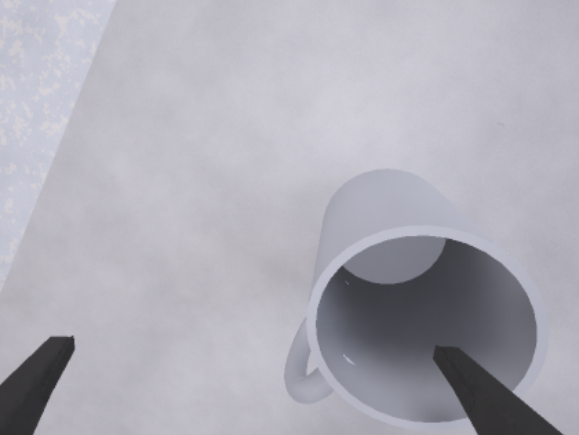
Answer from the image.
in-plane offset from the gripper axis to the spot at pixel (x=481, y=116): 0.118 meters to the right / 0.050 meters up
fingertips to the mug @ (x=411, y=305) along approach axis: 0.075 meters
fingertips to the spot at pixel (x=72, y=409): 0.129 meters to the left / 0.175 meters down / 0.149 meters forward
